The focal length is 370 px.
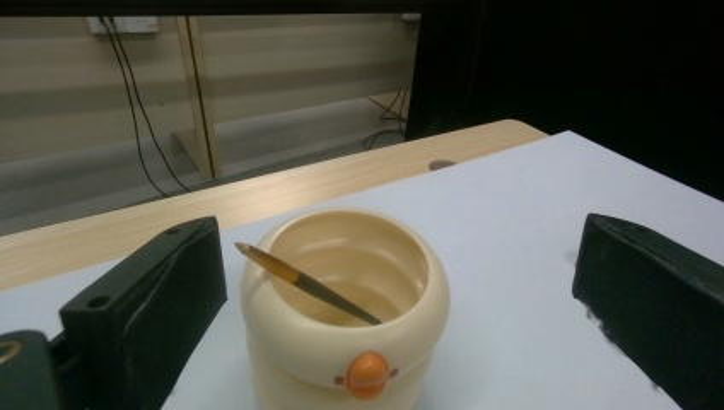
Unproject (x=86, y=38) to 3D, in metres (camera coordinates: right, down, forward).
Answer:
(-0.774, -0.469, 1.034)

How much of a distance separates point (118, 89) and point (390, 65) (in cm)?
115.2

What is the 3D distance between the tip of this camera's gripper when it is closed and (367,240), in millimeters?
108

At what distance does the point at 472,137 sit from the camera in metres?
0.587

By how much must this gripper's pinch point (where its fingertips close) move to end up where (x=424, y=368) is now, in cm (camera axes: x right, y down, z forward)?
(2.2, 7.8, 7.9)

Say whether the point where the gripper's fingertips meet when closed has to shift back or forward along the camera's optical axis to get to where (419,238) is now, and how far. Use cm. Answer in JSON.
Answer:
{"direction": "forward", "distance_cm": 8.5}

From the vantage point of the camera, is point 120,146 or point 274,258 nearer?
point 274,258

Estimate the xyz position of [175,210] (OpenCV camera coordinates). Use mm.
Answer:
(-189, 7, 374)

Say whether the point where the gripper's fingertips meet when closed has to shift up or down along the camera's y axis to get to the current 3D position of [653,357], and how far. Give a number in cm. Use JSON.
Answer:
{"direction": "down", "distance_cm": 2.3}

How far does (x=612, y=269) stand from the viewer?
78mm

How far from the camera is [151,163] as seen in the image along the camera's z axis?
1.360 m

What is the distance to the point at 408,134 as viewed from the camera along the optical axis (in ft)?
5.065

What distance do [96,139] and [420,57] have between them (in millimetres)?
1127

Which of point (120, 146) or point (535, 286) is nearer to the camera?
point (535, 286)

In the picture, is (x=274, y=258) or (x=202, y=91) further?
(x=202, y=91)

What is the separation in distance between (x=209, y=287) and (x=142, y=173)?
153.0cm

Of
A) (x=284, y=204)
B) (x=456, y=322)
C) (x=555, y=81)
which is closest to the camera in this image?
(x=456, y=322)

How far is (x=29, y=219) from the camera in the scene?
4.047 ft

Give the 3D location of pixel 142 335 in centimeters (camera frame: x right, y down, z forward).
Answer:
(-3.7, 2.2, 6.1)

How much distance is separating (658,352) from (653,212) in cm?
45.3

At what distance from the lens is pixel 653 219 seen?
1.352 feet

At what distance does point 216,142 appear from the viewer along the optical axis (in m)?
1.449

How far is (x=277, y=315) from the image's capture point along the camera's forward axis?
5.96 inches

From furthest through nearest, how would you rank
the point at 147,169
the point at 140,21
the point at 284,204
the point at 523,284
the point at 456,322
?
the point at 147,169, the point at 140,21, the point at 284,204, the point at 523,284, the point at 456,322

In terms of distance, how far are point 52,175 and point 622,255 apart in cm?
160.0

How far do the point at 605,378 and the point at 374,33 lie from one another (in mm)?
1647

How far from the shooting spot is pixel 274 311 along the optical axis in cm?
15.3
